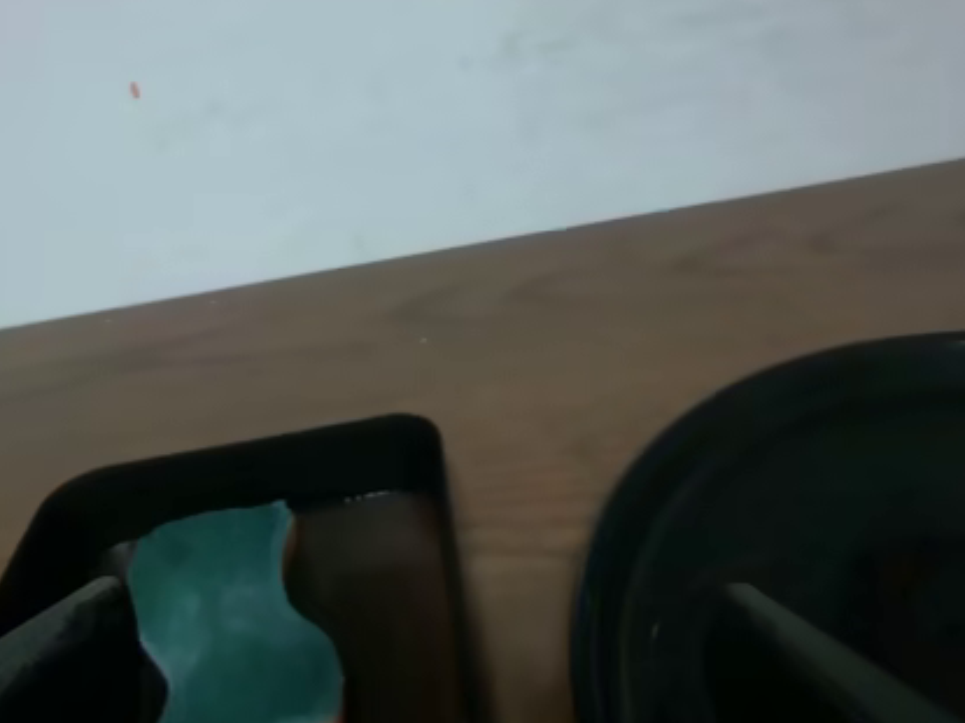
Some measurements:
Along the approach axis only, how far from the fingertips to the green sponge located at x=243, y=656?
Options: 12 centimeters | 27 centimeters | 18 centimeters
12 centimeters
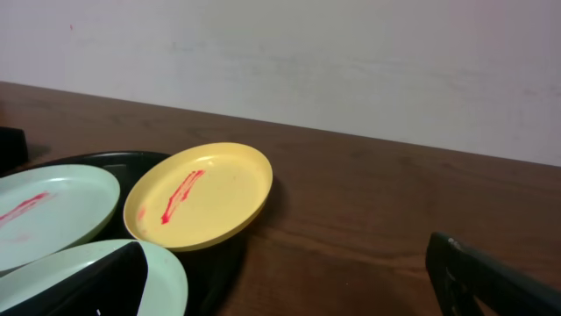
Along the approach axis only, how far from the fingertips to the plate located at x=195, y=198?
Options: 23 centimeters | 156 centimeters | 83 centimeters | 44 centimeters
23 centimeters
